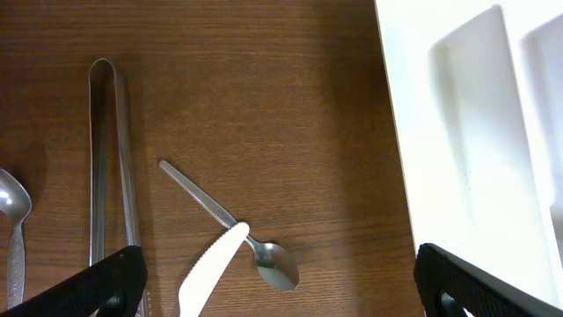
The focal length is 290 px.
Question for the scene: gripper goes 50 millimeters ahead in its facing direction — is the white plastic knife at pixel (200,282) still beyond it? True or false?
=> True.
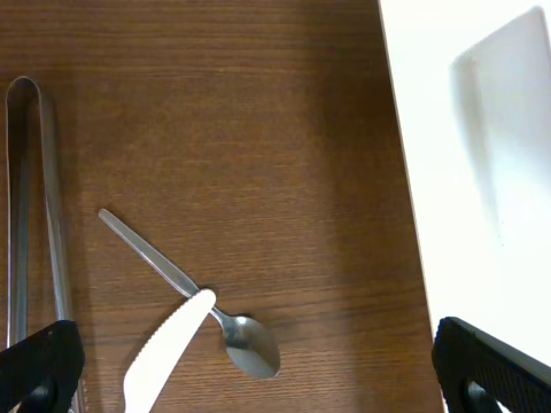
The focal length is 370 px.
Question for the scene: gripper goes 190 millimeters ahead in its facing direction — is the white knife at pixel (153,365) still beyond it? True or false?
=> False.
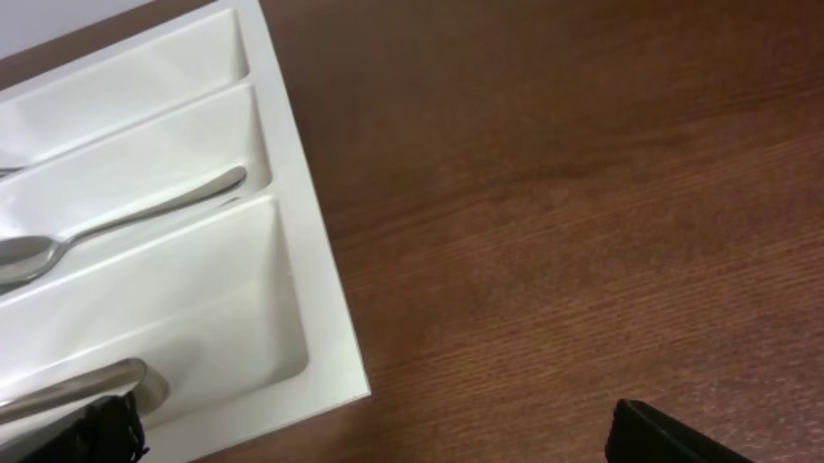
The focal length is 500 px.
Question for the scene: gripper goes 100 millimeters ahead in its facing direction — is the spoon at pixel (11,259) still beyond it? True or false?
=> True.
